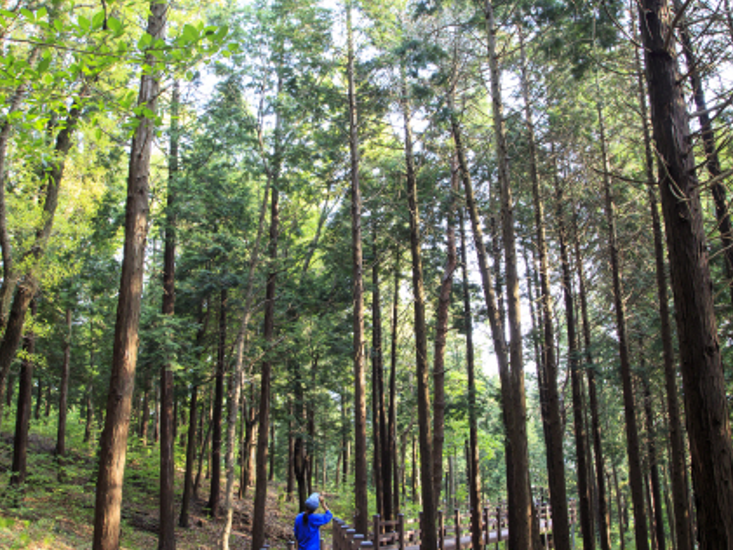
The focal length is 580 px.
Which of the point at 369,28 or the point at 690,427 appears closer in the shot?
the point at 690,427

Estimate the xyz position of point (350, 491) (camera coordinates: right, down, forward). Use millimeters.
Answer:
(-1064, 13691, 36672)

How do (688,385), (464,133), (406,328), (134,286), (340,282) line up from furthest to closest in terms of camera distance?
(406,328) → (340,282) → (464,133) → (134,286) → (688,385)

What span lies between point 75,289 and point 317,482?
104 feet

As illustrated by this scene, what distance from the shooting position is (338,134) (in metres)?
15.7

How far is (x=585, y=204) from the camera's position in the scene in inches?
562

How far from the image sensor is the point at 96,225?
617 inches

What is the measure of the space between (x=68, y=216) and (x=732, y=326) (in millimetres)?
14535

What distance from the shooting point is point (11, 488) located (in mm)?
15151

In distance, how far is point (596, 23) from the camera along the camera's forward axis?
7707 millimetres

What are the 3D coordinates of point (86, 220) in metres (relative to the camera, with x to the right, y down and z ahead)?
(-6.61, -1.29, 13.29)

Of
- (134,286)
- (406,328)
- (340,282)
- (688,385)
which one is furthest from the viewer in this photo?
(406,328)

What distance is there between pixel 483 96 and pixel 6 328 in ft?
38.3

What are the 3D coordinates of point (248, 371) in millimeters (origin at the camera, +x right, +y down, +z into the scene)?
(-3614, 2919, 17370)

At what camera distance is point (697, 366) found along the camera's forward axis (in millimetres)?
4726

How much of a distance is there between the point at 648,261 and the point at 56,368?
24.6 metres

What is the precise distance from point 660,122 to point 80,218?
1204 centimetres

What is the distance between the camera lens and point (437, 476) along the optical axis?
14.2m

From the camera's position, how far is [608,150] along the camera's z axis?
47.4 ft

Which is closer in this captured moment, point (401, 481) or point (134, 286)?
point (134, 286)

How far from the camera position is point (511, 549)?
675 inches

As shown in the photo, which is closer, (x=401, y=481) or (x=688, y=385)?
(x=688, y=385)

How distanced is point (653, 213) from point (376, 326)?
11.3m
